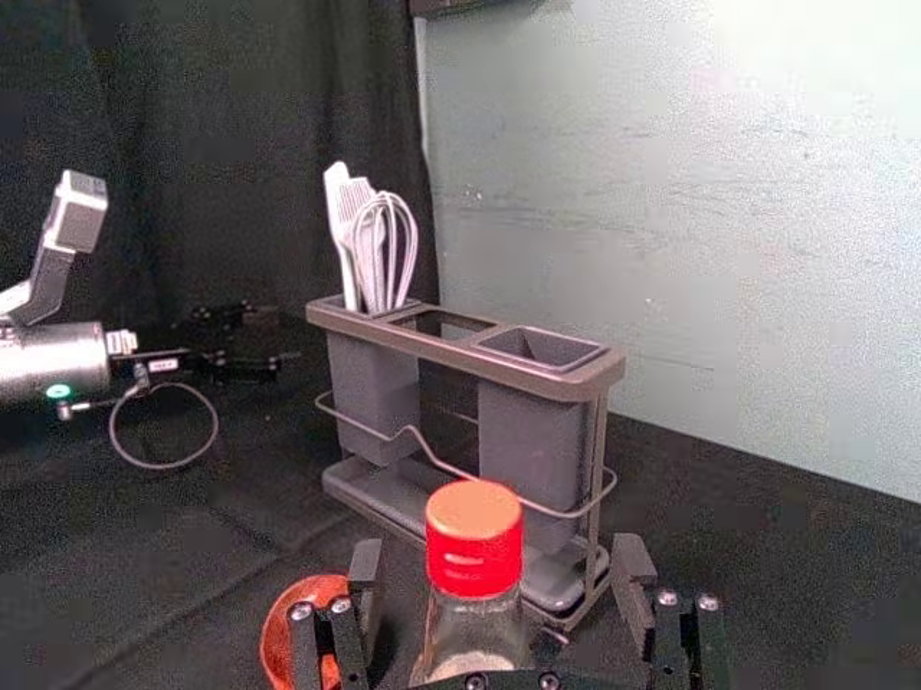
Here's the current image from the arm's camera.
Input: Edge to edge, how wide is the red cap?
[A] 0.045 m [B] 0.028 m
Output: [B] 0.028 m
